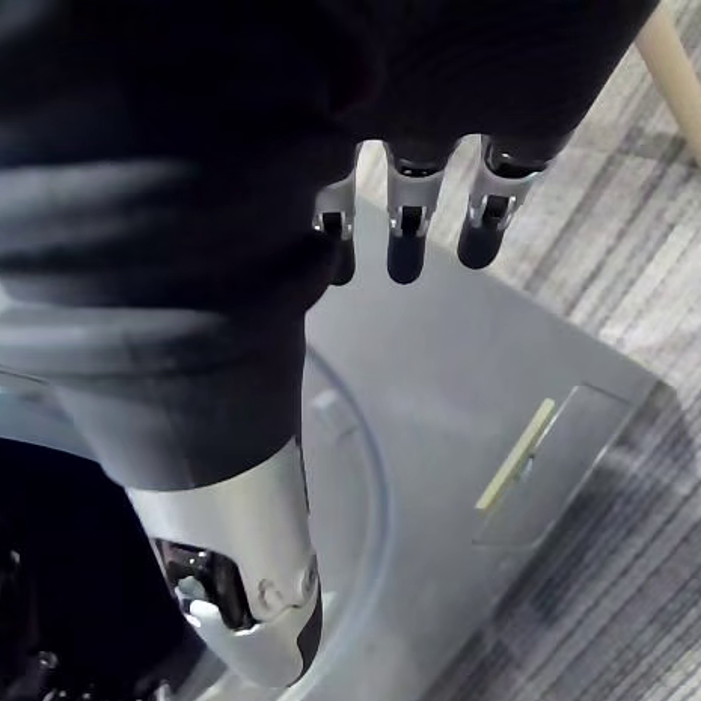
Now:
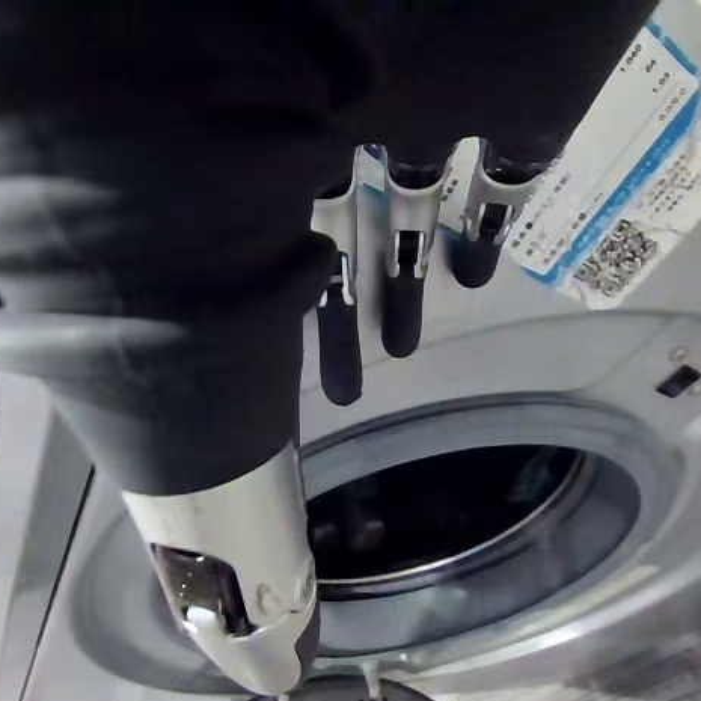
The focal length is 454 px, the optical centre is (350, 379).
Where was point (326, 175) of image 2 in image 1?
on the gripper
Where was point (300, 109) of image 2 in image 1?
on the gripper
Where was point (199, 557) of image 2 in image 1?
on the gripper
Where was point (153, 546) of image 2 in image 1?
on the gripper
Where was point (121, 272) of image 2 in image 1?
on the gripper
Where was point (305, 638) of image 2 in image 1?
on the gripper
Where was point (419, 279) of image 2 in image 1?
moved
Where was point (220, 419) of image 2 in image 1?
on the gripper
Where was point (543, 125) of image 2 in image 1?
on the gripper
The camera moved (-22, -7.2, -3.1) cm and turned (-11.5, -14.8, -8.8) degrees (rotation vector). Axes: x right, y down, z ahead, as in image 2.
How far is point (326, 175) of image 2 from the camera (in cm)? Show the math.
Match in image 1: it moves with the camera, so can't triangulate
Depth by eye ~ 5.6 cm
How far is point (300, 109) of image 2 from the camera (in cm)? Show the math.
Match in image 1: it moves with the camera, so can't triangulate
Depth by eye ~ 4.7 cm
